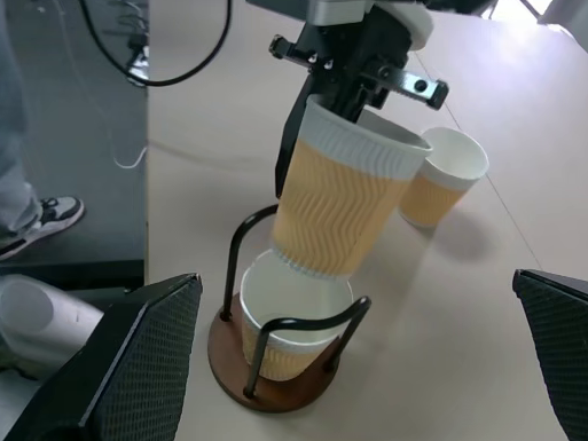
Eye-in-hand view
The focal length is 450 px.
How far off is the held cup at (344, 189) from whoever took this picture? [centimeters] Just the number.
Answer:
22.3
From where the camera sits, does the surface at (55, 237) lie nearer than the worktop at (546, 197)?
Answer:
no
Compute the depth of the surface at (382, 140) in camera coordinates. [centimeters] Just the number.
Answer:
20.6
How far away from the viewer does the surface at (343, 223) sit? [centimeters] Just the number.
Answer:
23.6
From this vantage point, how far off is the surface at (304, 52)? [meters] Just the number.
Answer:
0.250
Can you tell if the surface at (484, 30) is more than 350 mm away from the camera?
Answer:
yes
